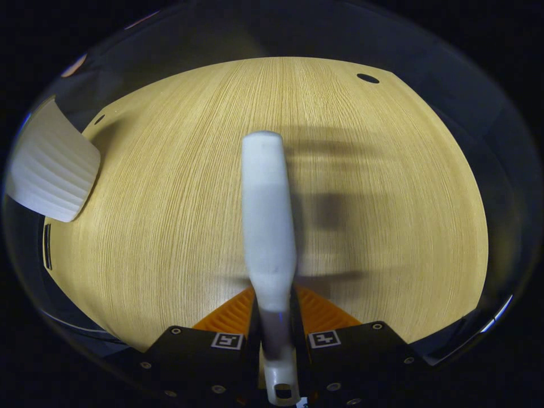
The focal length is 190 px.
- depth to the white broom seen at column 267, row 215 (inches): 4.6
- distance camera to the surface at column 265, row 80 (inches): 10.5
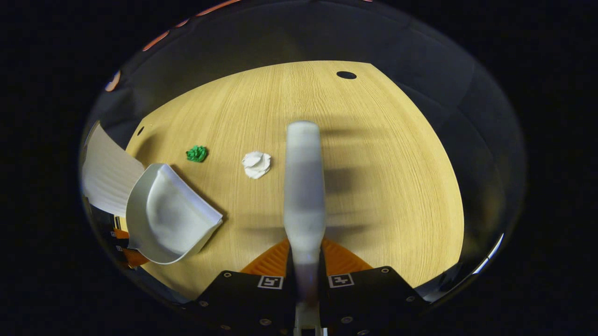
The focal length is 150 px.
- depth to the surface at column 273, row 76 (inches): 12.2
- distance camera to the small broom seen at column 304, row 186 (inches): 4.7
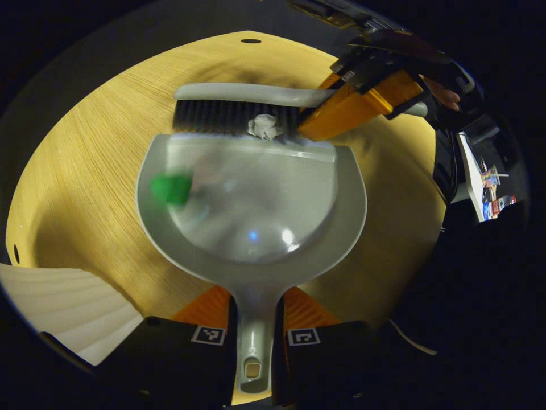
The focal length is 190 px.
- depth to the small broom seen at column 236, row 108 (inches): 5.8
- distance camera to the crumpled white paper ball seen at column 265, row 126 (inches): 6.0
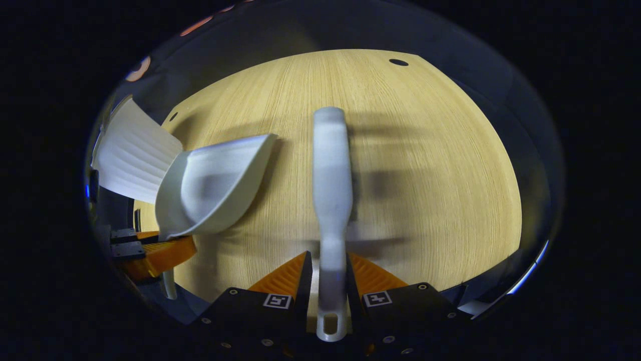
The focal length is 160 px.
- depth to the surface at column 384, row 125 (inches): 8.3
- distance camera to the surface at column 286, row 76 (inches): 11.5
